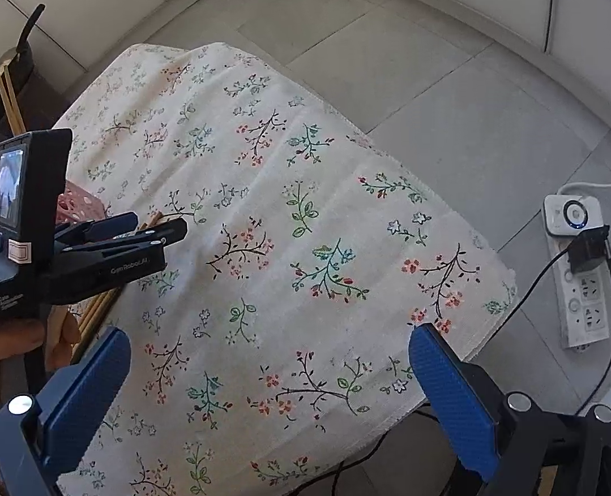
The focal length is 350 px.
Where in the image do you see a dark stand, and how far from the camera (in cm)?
[42, 103], 77.4 cm

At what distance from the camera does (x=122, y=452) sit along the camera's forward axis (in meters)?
0.24

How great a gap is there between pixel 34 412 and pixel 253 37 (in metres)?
0.97

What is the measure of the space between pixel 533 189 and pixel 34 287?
1.963 feet

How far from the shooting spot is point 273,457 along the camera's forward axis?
20.4 centimetres

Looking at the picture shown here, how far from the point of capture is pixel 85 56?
0.94 metres

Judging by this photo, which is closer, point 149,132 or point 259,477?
point 259,477

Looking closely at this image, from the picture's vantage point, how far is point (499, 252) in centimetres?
44.7

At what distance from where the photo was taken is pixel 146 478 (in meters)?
0.23

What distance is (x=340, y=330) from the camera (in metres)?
0.22

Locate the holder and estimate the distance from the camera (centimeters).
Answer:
(78,206), 30.8 centimeters

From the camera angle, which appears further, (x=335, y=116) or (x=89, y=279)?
(x=335, y=116)

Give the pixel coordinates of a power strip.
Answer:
[584, 303]

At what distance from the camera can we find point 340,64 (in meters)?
0.66

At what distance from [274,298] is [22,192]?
179 mm

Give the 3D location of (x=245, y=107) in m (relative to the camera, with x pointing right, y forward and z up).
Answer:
(-0.058, 0.325, 0.140)

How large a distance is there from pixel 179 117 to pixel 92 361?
334 mm

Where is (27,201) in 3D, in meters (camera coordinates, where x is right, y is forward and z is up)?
(-0.149, 0.143, 0.024)

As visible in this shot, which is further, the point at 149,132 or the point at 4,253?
the point at 149,132

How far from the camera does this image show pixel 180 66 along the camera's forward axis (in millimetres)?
402
